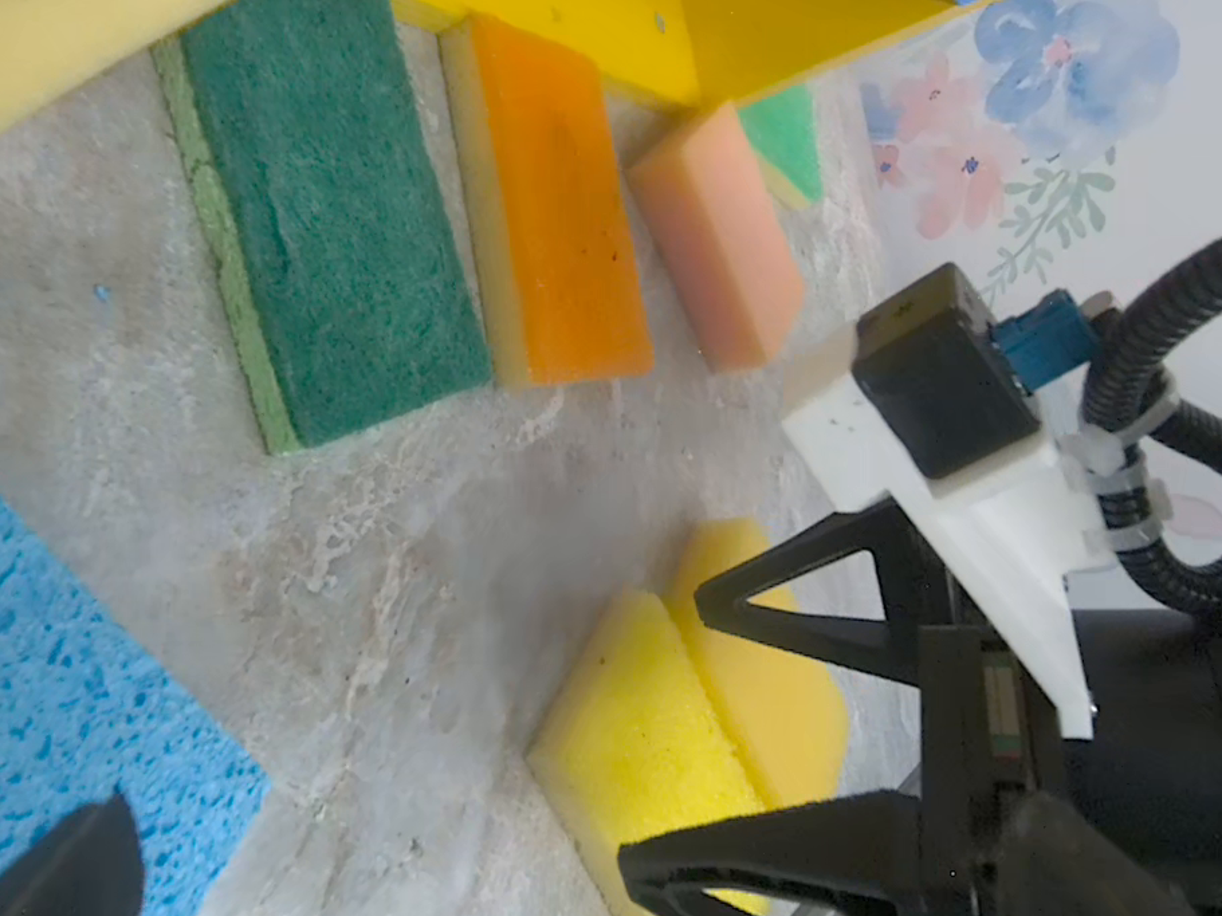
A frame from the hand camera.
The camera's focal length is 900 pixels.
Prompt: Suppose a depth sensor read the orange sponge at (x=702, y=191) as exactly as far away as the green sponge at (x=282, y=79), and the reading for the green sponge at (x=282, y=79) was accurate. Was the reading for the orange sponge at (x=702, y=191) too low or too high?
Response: too low

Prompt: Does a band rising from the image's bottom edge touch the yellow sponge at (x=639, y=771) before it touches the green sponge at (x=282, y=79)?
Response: yes

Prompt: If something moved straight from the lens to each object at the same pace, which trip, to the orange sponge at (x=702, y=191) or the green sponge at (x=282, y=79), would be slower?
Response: the orange sponge

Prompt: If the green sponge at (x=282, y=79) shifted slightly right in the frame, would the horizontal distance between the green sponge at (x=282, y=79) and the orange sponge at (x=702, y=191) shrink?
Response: yes

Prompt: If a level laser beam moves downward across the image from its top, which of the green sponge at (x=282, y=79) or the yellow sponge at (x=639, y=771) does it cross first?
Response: the green sponge

